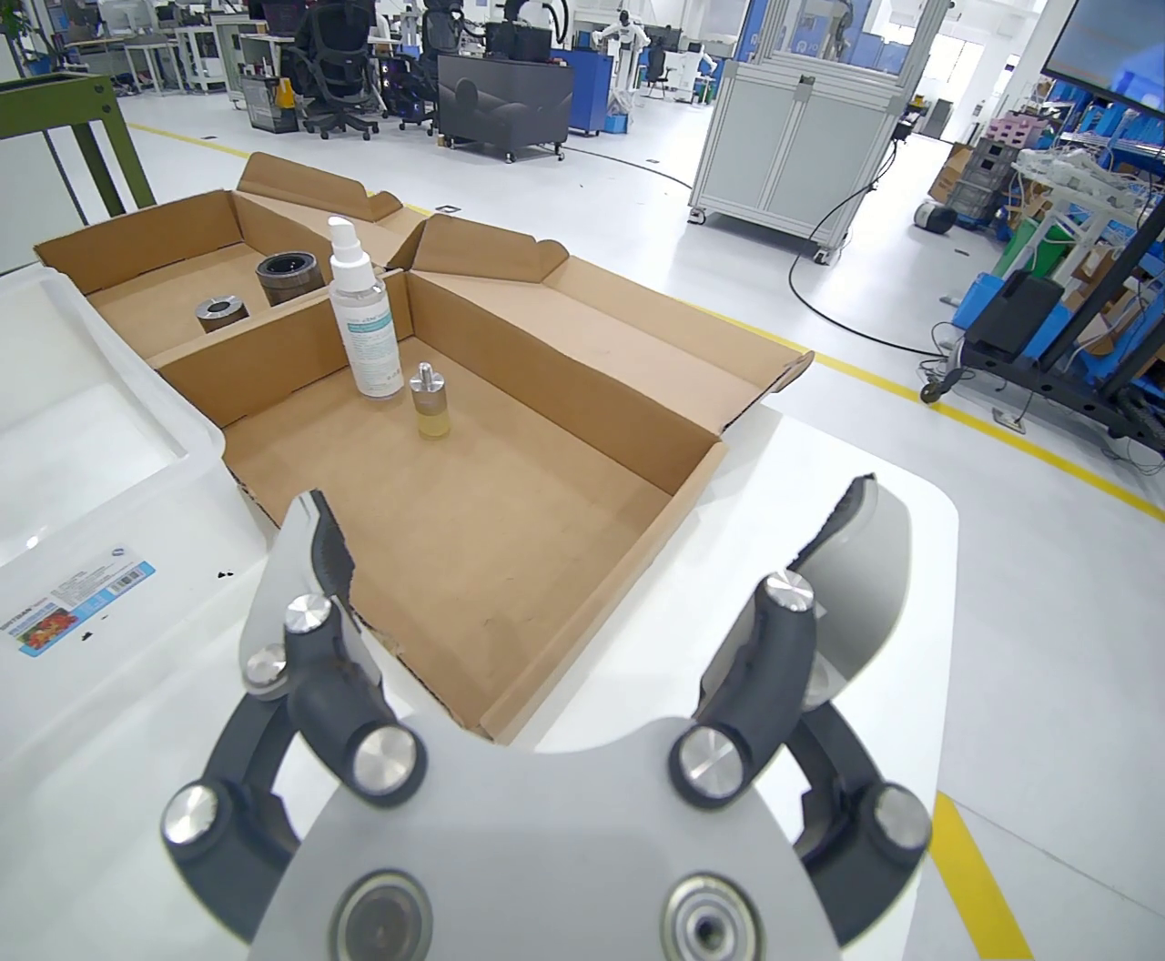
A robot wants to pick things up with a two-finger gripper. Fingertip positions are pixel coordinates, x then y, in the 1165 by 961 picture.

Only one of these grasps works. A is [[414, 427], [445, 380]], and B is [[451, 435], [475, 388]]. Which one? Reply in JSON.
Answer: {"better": "A", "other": "misses"}

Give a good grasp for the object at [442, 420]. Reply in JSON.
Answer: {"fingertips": [[396, 395], [466, 410]]}

